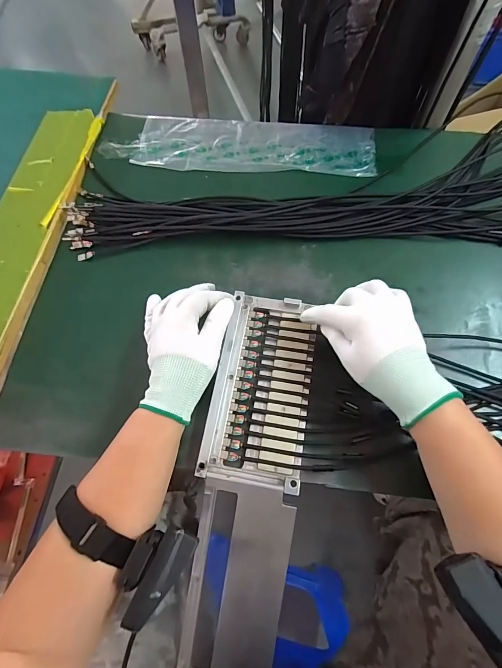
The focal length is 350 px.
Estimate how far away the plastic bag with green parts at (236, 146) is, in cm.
51.8
